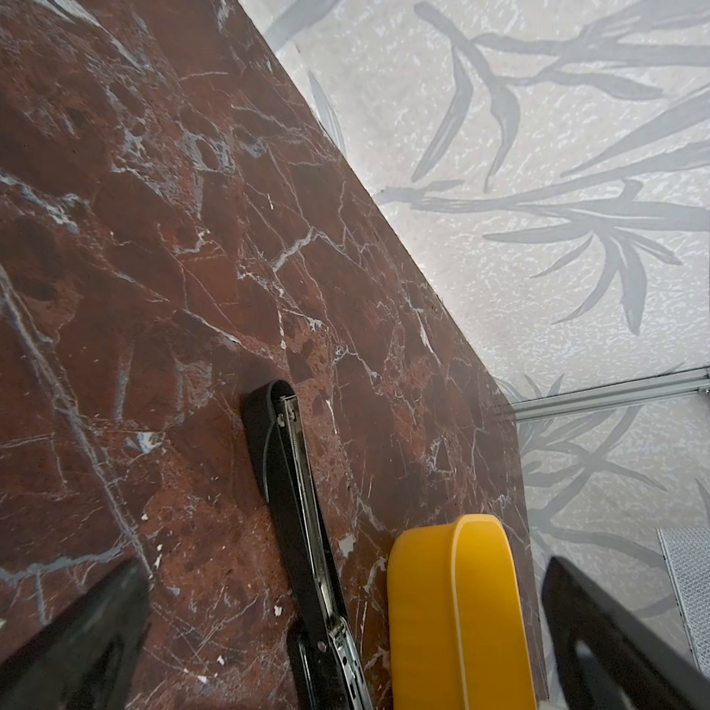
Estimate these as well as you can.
How far ahead of the fingertips is the stapler at pixel (294, 478), measured along the gripper's pointing direction?
[A] 0.511 meters
[B] 0.117 meters
[C] 0.244 meters
B

The gripper needs to line up with the stapler at pixel (294, 478); what side-to-side move does that take?
[A] 0.027 meters to the right
[B] 0.027 meters to the left
B

